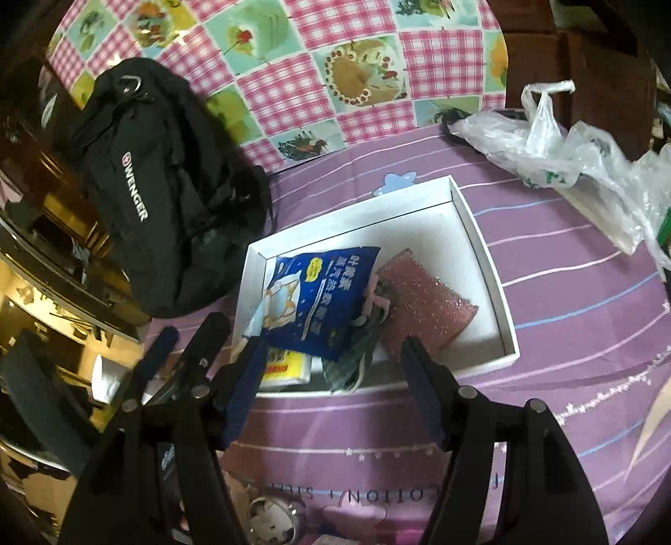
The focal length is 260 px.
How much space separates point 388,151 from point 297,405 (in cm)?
36.9

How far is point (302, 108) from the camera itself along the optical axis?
0.339m

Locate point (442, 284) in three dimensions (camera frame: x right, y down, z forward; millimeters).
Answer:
(95, 7, 210)

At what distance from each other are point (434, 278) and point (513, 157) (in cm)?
14.5

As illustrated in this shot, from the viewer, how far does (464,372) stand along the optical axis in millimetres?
156

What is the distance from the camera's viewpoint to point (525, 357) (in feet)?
0.525

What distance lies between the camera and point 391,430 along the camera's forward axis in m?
0.185

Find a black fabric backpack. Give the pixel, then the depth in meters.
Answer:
[167, 201], 0.283 meters

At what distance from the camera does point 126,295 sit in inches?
46.88

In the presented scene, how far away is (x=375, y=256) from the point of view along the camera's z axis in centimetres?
20.0

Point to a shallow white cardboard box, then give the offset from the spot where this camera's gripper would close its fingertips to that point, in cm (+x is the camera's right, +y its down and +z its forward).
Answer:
(482, 251), offset (12.7, -5.8, 6.4)

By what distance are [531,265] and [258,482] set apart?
1.161ft

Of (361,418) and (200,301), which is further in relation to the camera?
(200,301)

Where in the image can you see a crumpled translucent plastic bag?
(557, 146)

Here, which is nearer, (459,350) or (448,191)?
(459,350)

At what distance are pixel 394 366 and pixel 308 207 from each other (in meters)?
0.262

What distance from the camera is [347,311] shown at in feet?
0.600

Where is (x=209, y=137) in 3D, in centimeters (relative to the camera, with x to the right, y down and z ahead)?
(-18.3, -20.6, 31.2)

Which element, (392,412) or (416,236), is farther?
(416,236)

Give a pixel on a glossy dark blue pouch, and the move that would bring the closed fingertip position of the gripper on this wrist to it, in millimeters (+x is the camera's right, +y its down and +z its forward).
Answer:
(323, 302), offset (-8, -16, 71)

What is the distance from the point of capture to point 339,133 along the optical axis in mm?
389
